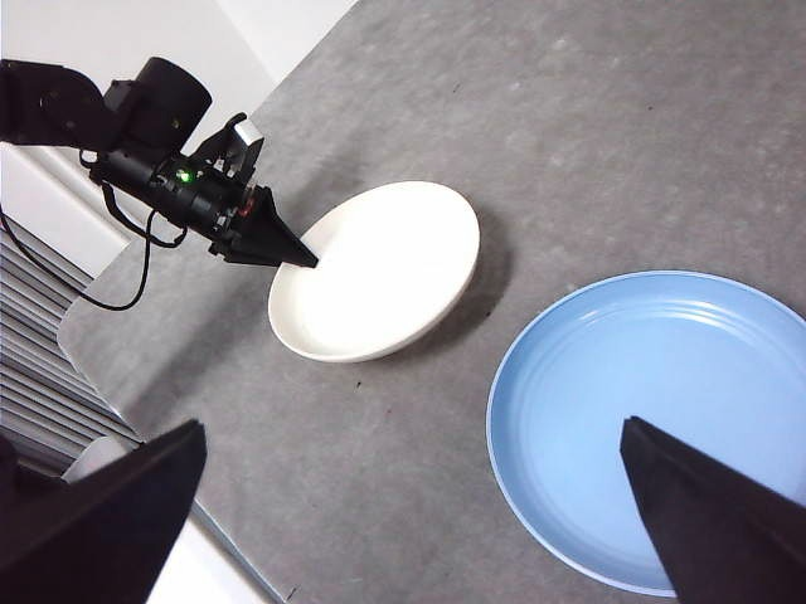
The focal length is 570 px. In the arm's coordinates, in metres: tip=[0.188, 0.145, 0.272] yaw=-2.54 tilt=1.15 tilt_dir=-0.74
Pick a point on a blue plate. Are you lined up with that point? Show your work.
Blue plate: at (695, 352)
Going straight down, the gripper lands: below the picture
Offset right in the picture ≈ 0.079 m
Offset up in the picture ≈ 0.153 m
Picture right, in the arm's axes = (cos(yaw), sin(yaw)) = (cos(-2.54), sin(-2.54)) = (-0.824, -0.566)
Picture up, in the arm's axes = (-sin(yaw), cos(yaw)) = (0.566, -0.824)
Move = offset right · picture right + offset up · picture up = 0.079 · (-0.824, -0.566) + 0.153 · (0.566, -0.824) = (0.022, -0.171) m
New position = tip + move = (0.188, 0.145) + (0.022, -0.171) = (0.210, -0.026) m
Length of the move = √(0.022² + (-0.171)²) = 0.172 m
Lined up (within 0.02 m)? 0.172 ≥ 0.02, so no
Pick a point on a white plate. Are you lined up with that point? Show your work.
White plate: at (396, 251)
Going straight down, the gripper lands: below the picture
Offset right in the picture ≈ -0.122 m
Offset up in the picture ≈ 0.315 m
Picture right, in the arm's axes = (cos(yaw), sin(yaw)) = (cos(-2.54), sin(-2.54)) = (-0.824, -0.566)
Picture up, in the arm's axes = (-sin(yaw), cos(yaw)) = (0.566, -0.824)
Move = offset right · picture right + offset up · picture up = -0.122 · (-0.824, -0.566) + 0.315 · (0.566, -0.824) = (0.279, -0.191) m
New position = tip + move = (0.188, 0.145) + (0.279, -0.191) = (0.467, -0.046) m
Length of the move = √(0.279² + (-0.191)²) = 0.338 m
Lined up (within 0.02 m)? 0.338 ≥ 0.02, so no
